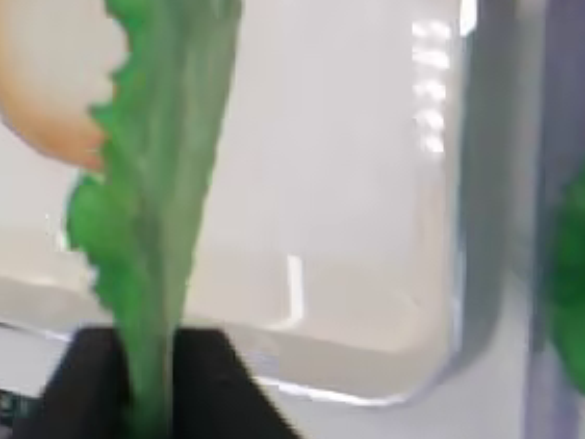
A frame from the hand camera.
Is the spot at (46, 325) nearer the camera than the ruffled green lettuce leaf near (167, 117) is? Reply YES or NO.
NO
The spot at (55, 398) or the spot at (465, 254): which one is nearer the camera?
the spot at (55, 398)
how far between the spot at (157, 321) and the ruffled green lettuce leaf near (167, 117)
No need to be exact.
approx. 23mm
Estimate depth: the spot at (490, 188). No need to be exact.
approx. 321mm
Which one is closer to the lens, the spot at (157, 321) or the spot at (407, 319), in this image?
the spot at (157, 321)
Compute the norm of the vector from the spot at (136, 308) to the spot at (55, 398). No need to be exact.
approx. 13mm
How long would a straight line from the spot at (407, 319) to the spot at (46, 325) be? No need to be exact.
approx. 130mm
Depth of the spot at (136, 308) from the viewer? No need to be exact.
approx. 104mm
